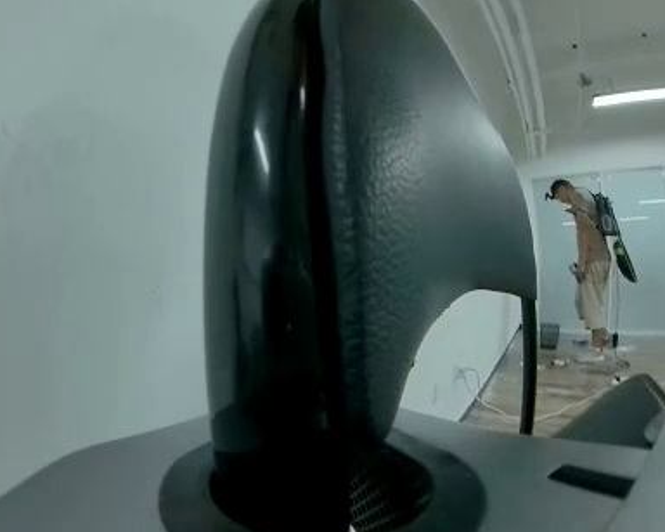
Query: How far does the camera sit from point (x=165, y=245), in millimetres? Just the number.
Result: 267
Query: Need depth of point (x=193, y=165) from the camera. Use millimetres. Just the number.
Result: 290
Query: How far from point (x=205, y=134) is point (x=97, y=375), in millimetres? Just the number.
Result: 316
